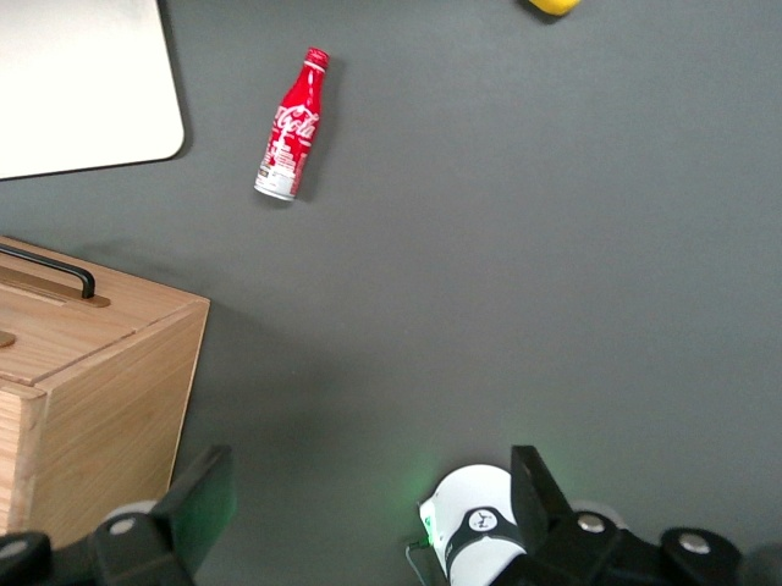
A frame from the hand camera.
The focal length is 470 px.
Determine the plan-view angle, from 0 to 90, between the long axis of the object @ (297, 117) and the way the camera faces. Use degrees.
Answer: Approximately 17°
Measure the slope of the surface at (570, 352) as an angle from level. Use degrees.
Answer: Approximately 0°
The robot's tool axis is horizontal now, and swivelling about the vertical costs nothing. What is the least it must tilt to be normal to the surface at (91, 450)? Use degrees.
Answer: Approximately 3°
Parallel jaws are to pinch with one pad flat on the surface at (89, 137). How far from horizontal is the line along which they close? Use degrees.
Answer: Approximately 90°
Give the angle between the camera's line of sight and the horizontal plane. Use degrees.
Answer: Approximately 77°
